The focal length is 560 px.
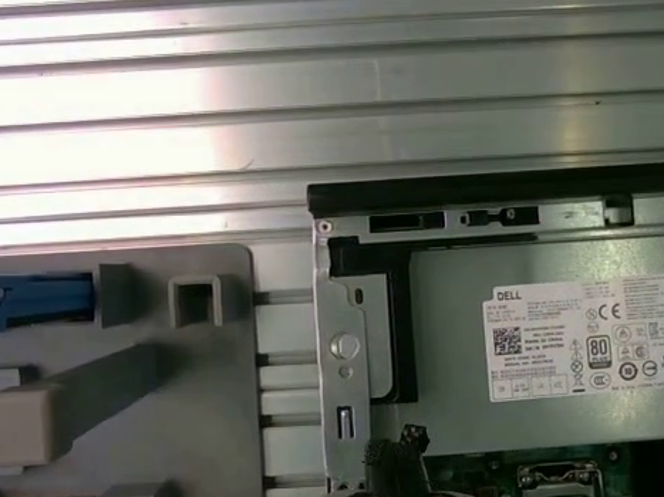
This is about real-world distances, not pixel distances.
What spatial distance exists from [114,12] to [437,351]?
1.041ft

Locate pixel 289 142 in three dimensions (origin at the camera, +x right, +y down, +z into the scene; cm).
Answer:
(-2.7, -6.9, 37.0)

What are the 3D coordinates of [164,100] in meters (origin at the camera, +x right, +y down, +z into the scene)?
(-0.110, -0.098, 0.374)

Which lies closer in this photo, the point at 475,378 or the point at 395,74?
the point at 475,378

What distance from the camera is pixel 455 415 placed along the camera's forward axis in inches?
8.06

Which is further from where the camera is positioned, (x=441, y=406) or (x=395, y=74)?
(x=395, y=74)

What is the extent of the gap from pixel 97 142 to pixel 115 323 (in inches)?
4.78

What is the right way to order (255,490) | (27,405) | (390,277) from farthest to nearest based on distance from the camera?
(255,490) → (27,405) → (390,277)

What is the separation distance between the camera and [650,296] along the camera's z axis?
0.202 meters

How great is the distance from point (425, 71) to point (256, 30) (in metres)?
0.115

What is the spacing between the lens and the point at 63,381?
0.251 meters

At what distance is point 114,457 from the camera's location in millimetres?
363

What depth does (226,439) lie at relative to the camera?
0.361 m

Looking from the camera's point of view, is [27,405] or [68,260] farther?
[68,260]

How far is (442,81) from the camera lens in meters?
0.366

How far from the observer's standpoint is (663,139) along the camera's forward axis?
35.8 cm

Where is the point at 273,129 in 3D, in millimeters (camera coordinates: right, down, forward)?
(-38, -78, 370)

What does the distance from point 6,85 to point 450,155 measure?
297 millimetres

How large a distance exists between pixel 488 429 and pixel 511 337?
1.38 inches

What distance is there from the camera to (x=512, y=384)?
0.670ft

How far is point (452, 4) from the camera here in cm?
36.6

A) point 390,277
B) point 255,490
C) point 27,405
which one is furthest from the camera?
point 255,490

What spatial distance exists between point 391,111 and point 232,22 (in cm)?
12.1
